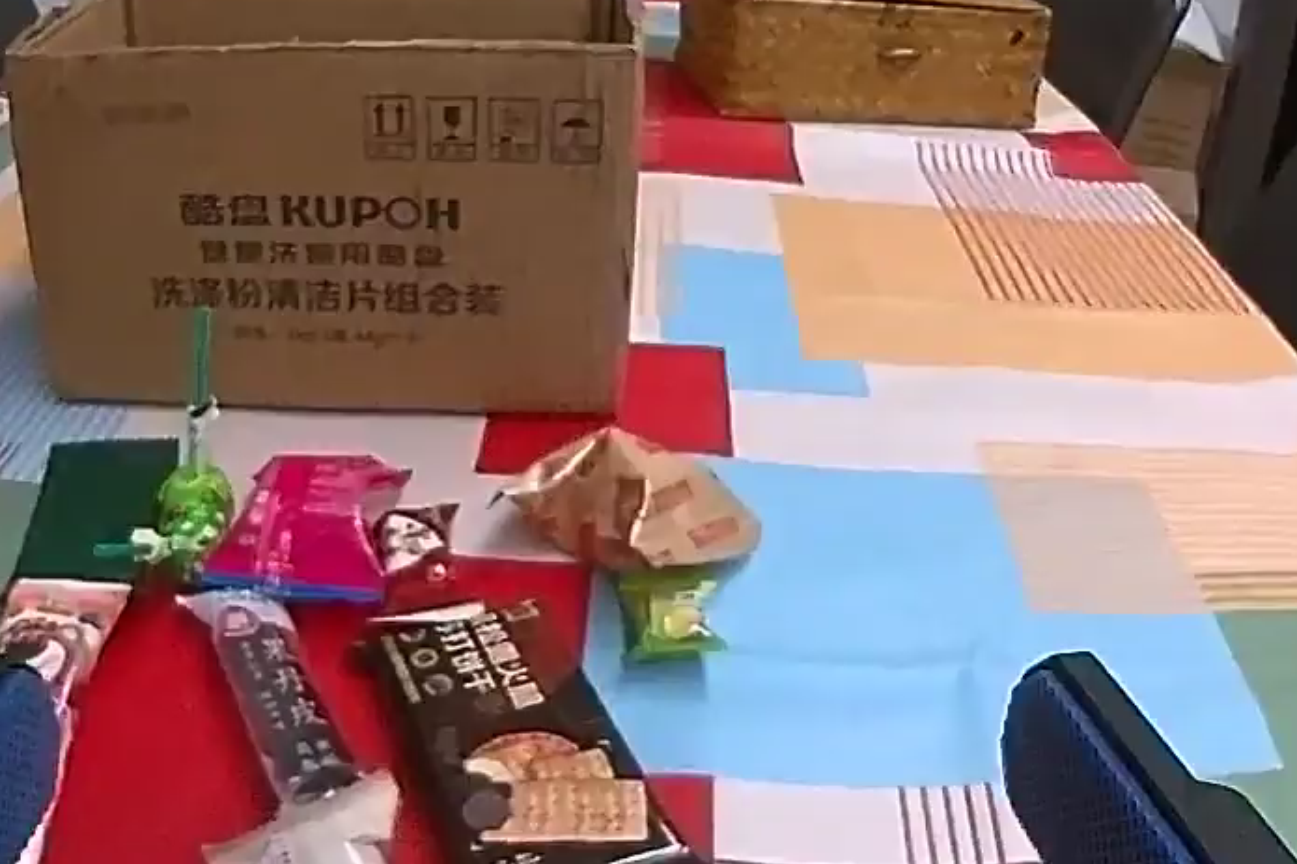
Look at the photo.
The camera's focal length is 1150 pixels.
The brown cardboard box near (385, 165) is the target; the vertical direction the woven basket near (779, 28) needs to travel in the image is down.
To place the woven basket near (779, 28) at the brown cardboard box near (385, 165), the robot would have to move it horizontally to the left in the image.
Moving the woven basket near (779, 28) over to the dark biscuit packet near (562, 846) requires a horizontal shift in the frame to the left.
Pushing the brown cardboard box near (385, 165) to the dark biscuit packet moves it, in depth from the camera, closer
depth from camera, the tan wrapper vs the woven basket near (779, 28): closer
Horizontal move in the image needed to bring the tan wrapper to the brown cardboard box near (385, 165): left.
